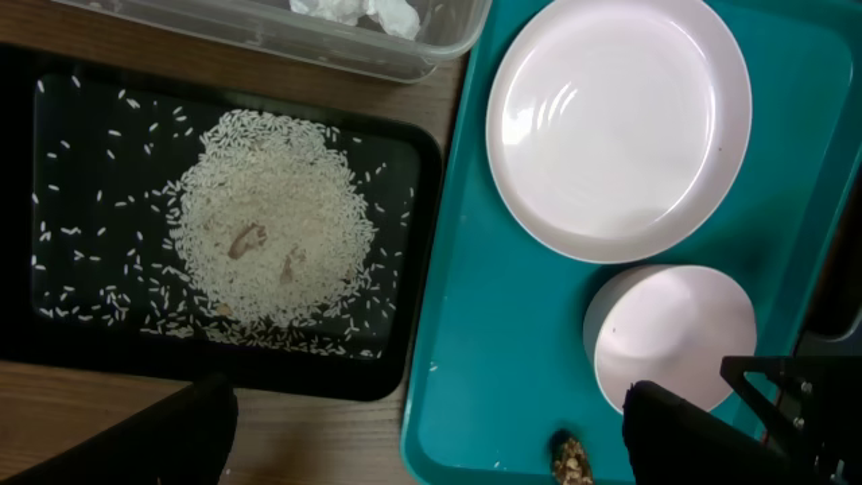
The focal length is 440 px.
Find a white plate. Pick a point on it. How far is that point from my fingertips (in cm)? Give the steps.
Where the fingertips would meet: pixel (428, 398), depth ≈ 9.5 cm
White plate: pixel (621, 103), depth ≈ 30.5 cm
Ahead = object depth - fingertip depth = 30.5 - 9.5 = 21.0 cm
Right of the fingertips ≈ 13.4 cm
Down from the fingertips ≈ -13.2 cm
Total distance = sqrt(ahead^2 + right^2 + down^2) = sqrt(21.0^2 + 13.4^2 + (-13.2)^2) = 28.2 cm
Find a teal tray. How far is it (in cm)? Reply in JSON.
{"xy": [504, 388], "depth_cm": 34.8}
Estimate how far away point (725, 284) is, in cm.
31.1
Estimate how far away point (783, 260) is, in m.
0.349
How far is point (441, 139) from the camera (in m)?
0.304
